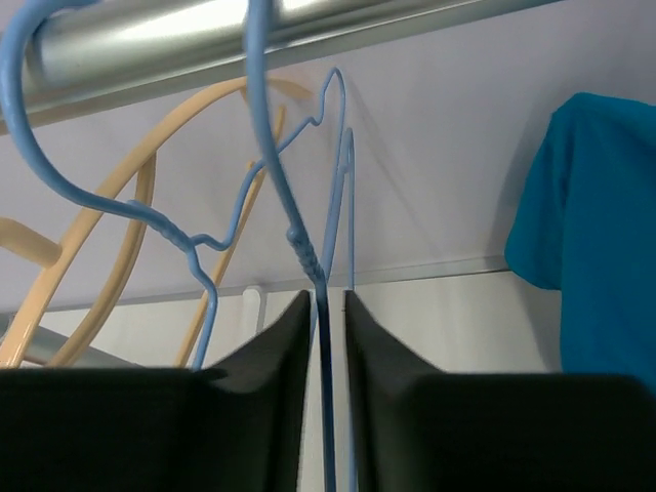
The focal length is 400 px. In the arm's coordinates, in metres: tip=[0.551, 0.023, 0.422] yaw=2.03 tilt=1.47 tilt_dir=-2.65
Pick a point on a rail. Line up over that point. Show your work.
Rail: pixel (204, 32)
Spot straight below the gripper: (426, 442)
Offset right in the picture ≈ 0.002 m
Offset up in the picture ≈ 0.011 m
Picture right, in the arm's axes = (cos(yaw), sin(yaw)) = (cos(2.03), sin(2.03)) = (-0.443, 0.896)
Picture up, in the arm's axes = (-sin(yaw), cos(yaw)) = (-0.896, -0.443)
Move = offset right × picture right + offset up × picture up = 0.002 × (-0.443, 0.896) + 0.011 × (-0.896, -0.443) = (-0.011, -0.003) m
Goal = tip + move = (0.551, 0.023) + (-0.011, -0.003) = (0.540, 0.020) m
Length of the move = √((-0.011)² + (-0.003)²) = 0.011 m
Already lined up (within 0.02 m)? 0.011 < 0.02, so yes
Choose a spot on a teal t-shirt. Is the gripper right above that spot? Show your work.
Teal t-shirt: pixel (593, 227)
Spot straight below the gripper: (426, 442)
Offset right in the picture ≈ 0.165 m
Offset up in the picture ≈ 0.116 m
Picture right, in the arm's axes = (cos(yaw), sin(yaw)) = (cos(2.03), sin(2.03)) = (-0.443, 0.896)
Picture up, in the arm's axes = (-sin(yaw), cos(yaw)) = (-0.896, -0.443)
Move = offset right × picture right + offset up × picture up = 0.165 × (-0.443, 0.896) + 0.116 × (-0.896, -0.443) = (-0.177, 0.096) m
Goal = tip + move = (0.551, 0.023) + (-0.177, 0.096) = (0.374, 0.119) m
Length of the move = √((-0.177)² + 0.096²) = 0.201 m
Lined up (within 0.02 m)? 0.201 ≥ 0.02, so no
